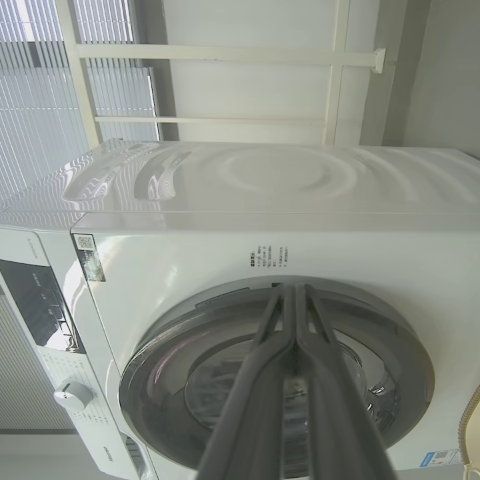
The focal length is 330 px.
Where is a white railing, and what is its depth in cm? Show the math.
Location: (335, 57)
Edges: (71, 73), (342, 73)
Size in pixels = 342 − 71 = 271 px
Physical size ≈ 90.4 cm
Distance from the camera = focal length × physical size / size in pixels = 330 × 90.4 / 271 = 110.1 cm
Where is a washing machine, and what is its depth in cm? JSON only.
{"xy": [145, 249], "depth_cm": 38.3}
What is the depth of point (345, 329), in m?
0.407
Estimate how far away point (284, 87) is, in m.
1.160
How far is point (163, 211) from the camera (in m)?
0.420
